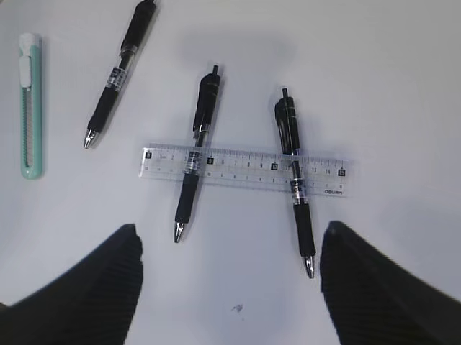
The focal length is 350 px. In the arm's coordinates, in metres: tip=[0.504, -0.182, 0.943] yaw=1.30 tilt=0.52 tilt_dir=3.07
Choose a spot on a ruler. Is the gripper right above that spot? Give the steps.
Ruler: at (245, 170)
Spot straight below the gripper: (247, 206)
Error right in the picture ~ 0.000 m
Error up in the picture ~ 0.028 m
Picture right, in the arm's axes = (cos(yaw), sin(yaw)) = (cos(1.30), sin(1.30)) = (0.267, 0.964)
Picture up, in the arm's axes = (-sin(yaw), cos(yaw)) = (-0.964, 0.267)
Move = error right * picture right + error up * picture up = 0.000 * (0.267, 0.964) + 0.028 * (-0.964, 0.267) = (-0.027, 0.007) m
Goal = tip + move = (0.504, -0.182) + (-0.027, 0.007) = (0.477, -0.175) m
Length of the move = sqrt((-0.027)**2 + 0.007**2) = 0.028 m
Lined up (within 0.02 m)? 0.028 >= 0.02, so no
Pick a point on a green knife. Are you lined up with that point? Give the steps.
Green knife: at (31, 103)
Spot straight below the gripper: (247, 206)
Error right in the picture ~ -0.183 m
Error up in the picture ~ 0.086 m
Picture right, in the arm's axes = (cos(yaw), sin(yaw)) = (cos(1.30), sin(1.30)) = (0.267, 0.964)
Picture up, in the arm's axes = (-sin(yaw), cos(yaw)) = (-0.964, 0.267)
Move = error right * picture right + error up * picture up = -0.183 * (0.267, 0.964) + 0.086 * (-0.964, 0.267) = (-0.132, -0.153) m
Goal = tip + move = (0.504, -0.182) + (-0.132, -0.153) = (0.372, -0.335) m
Length of the move = sqrt((-0.132)**2 + (-0.153)**2) = 0.202 m
Lined up (within 0.02 m)? 0.202 >= 0.02, so no
